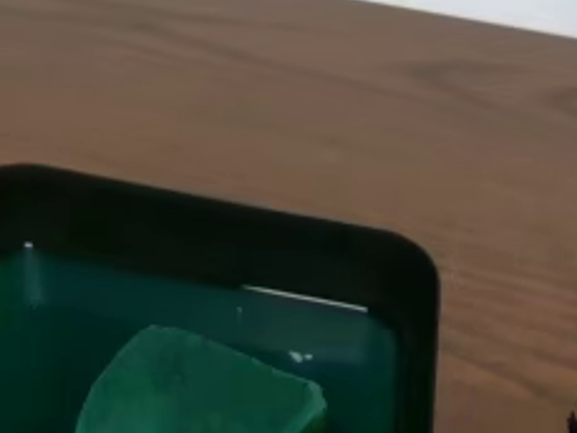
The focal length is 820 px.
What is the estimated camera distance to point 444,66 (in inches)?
20.70

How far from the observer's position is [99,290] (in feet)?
1.101

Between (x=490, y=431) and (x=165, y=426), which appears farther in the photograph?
(x=490, y=431)

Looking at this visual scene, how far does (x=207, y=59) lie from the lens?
0.504 metres

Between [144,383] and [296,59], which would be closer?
[144,383]

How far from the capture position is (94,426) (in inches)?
10.11

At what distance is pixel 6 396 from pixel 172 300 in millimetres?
74

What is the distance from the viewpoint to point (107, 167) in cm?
40.7

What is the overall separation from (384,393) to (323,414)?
0.147ft

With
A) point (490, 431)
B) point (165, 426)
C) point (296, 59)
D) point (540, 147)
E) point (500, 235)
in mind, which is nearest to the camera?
point (165, 426)

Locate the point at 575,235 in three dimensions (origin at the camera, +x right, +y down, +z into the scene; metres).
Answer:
(0.138, 0.008, 0.398)

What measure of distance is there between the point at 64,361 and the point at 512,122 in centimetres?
29.4

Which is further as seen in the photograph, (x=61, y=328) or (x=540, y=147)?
(x=540, y=147)

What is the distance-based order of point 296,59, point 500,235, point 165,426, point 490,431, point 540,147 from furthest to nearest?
point 296,59 → point 540,147 → point 500,235 → point 490,431 → point 165,426

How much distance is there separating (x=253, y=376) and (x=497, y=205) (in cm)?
19.0

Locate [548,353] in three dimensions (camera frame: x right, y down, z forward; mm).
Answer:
(104, 54, 335)

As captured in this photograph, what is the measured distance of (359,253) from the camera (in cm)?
32.3

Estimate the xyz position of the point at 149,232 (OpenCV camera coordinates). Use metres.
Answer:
(-0.057, 0.006, 0.336)

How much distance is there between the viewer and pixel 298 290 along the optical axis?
0.339 m

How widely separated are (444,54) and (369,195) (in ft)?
0.573

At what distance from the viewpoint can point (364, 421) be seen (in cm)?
29.8

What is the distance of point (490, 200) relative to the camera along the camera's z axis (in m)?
0.414

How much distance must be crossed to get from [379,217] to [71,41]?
0.786 feet
